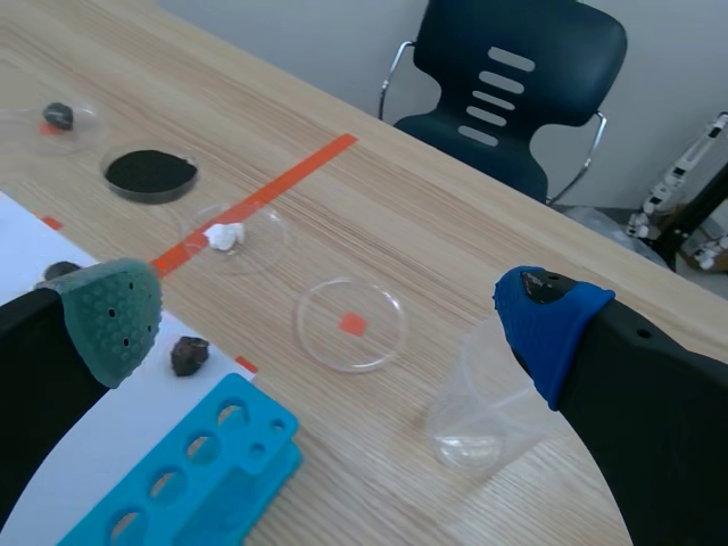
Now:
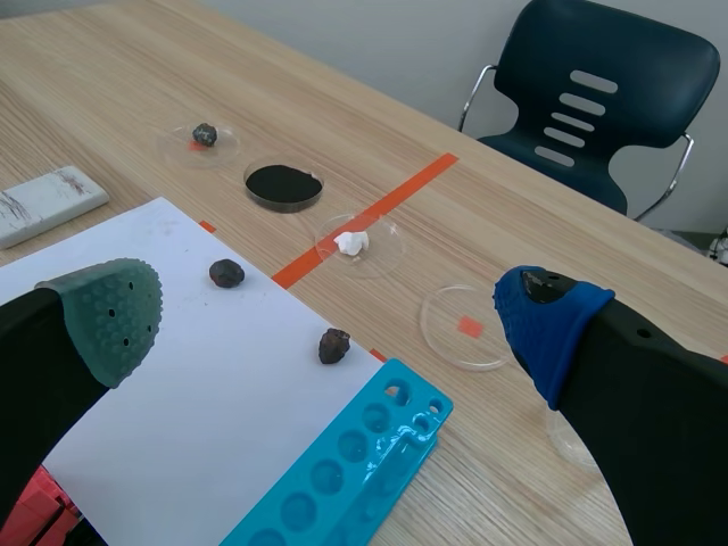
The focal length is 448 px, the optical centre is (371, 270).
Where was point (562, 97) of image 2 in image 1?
[482, 75]
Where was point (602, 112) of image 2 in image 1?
[521, 90]
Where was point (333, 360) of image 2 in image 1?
[188, 371]
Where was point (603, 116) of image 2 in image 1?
[522, 95]
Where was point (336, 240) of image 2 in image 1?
[206, 233]
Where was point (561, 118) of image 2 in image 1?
[482, 97]
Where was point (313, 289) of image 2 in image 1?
[174, 290]
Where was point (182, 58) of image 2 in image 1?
[42, 26]
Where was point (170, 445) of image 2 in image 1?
out of view
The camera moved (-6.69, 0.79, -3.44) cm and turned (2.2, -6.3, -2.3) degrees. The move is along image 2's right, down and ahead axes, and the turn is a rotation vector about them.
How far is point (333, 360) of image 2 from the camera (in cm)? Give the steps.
In image 1: (188, 371)
Lens distortion: small
Corrected for the turn = (188, 371) rotated by (-2.2, 6.3, 2.3) degrees = (238, 379)
Shift in x = 238 - 333 = -95 px
Pixels from centre = 238 - 371 = -133 px
Depth = (focal length * move right - pixels from centre * move ahead) / shift = (448 * (-6.69) - (-133) * (-3.44)) / (-95) = (-2997.12 - 457.52) / (-95) = -3454.64 / (-95) = 36.4 cm
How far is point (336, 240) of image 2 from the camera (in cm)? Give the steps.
In image 1: (206, 233)
Lens distortion: small
Corrected for the turn = (206, 233) rotated by (-2.2, 6.3, 2.3) degrees = (262, 246)
Shift in x = 262 - 336 = -74 px
Pixels from centre = 262 - 371 = -109 px
Depth = (focal length * move right - pixels from centre * move ahead) / shift = (448 * (-6.69) - (-109) * (-3.44)) / (-74) = (-2997.12 - 374.96) / (-74) = -3372.08 / (-74) = 45.6 cm
